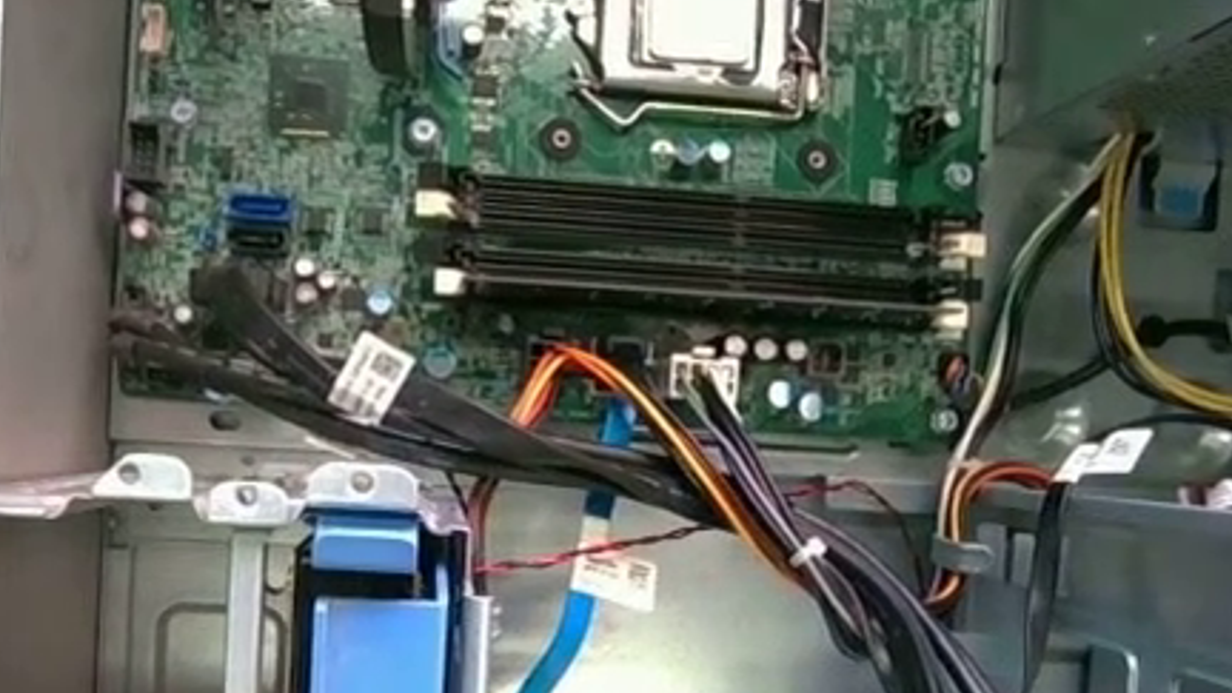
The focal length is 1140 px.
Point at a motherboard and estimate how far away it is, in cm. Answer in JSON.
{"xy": [520, 58], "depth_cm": 31.9}
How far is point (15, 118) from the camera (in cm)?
23.4
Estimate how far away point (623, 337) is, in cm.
31.0
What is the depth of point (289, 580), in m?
0.186
